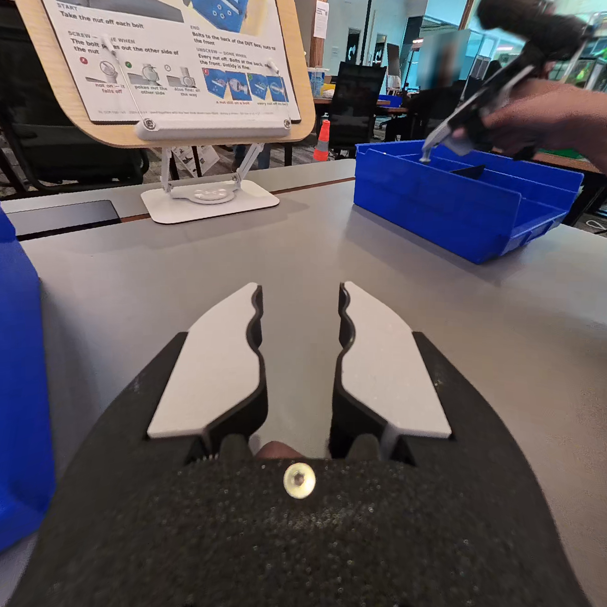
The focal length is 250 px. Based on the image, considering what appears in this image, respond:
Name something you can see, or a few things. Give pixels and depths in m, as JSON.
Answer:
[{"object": "tabletop", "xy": [229, 262], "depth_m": 0.330}]

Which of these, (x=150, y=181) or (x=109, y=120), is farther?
(x=150, y=181)

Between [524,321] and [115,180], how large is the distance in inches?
74.07

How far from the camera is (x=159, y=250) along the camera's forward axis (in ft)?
1.12

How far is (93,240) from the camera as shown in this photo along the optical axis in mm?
349

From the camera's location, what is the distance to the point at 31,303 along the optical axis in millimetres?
220

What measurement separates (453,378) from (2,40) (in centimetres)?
184.8

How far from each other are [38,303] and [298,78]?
0.46m

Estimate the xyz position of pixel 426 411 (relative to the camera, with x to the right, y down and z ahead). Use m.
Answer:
(0.032, 0.028, 0.066)

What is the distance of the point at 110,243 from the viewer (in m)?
0.35

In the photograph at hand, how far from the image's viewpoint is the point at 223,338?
0.293 feet

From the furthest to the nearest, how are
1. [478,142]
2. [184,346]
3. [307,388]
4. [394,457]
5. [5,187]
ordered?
[5,187] → [478,142] → [307,388] → [184,346] → [394,457]

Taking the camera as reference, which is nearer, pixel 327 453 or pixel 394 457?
pixel 394 457

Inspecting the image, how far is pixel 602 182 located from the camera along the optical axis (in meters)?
1.16

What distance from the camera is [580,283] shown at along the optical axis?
343 mm

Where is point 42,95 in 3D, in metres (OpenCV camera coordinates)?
(-1.159, -0.922, 1.131)

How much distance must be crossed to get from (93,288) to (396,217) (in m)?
0.45

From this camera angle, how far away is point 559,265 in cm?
37.6
